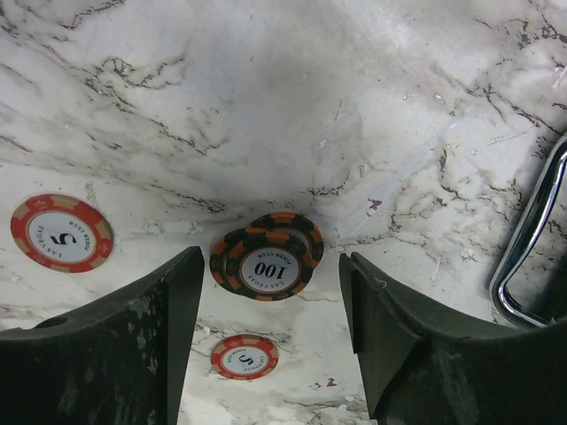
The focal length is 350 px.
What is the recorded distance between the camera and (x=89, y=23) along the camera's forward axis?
0.109 m

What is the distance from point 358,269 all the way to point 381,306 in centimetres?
3.2

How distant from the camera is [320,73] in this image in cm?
12.4

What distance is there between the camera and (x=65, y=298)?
170 millimetres

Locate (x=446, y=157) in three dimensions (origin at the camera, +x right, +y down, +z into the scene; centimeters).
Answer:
(6.8, -2.4, 14.6)

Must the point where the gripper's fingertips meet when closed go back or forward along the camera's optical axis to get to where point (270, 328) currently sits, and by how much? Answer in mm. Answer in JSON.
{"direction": "forward", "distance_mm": 46}

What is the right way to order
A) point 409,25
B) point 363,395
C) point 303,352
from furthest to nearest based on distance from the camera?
point 363,395, point 303,352, point 409,25

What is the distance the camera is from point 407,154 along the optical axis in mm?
144

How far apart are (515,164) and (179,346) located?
156mm

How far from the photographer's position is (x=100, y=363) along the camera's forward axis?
7.1cm

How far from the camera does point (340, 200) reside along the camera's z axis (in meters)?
0.153

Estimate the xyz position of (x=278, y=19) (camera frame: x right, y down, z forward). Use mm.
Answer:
(-3, -64, 113)

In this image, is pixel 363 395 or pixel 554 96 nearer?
pixel 554 96

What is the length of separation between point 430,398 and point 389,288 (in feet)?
0.123

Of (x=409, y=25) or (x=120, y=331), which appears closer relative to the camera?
(x=120, y=331)

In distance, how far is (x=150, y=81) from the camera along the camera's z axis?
12.0cm

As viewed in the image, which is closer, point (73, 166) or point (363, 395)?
point (73, 166)

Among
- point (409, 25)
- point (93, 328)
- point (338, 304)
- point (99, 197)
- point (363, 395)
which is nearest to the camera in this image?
point (93, 328)

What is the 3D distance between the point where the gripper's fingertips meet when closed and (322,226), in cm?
2.9

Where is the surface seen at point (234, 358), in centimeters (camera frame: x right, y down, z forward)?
(-3.0, 8.4, 20.2)

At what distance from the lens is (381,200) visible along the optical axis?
0.508 ft

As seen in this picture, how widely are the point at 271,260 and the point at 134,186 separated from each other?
66 mm

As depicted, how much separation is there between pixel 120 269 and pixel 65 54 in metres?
0.094

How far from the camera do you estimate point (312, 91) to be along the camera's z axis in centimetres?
12.7

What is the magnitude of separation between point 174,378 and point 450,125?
13.9cm

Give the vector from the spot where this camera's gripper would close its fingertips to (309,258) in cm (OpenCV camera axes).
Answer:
(1.6, 0.0, 1.0)

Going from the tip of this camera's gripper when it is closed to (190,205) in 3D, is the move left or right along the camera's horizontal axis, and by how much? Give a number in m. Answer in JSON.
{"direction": "left", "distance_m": 0.035}
